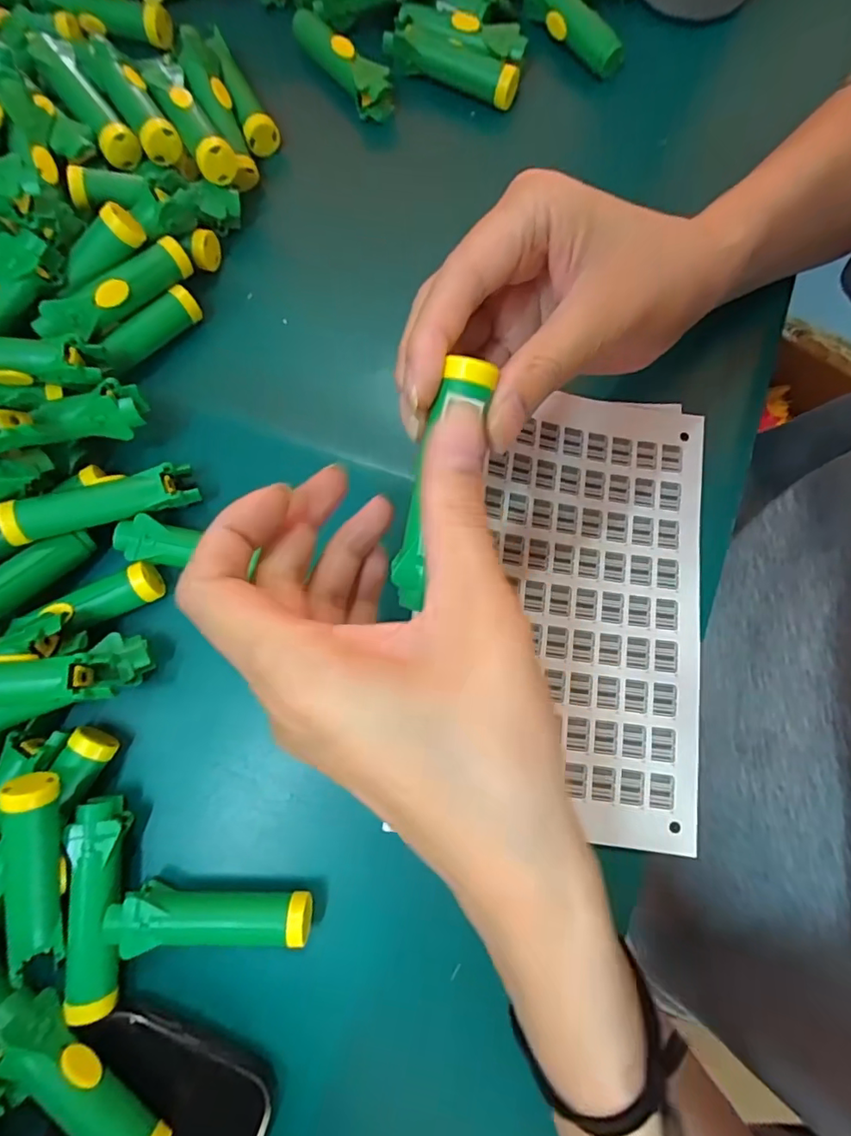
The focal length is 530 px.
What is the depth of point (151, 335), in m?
0.264
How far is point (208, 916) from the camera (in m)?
0.214
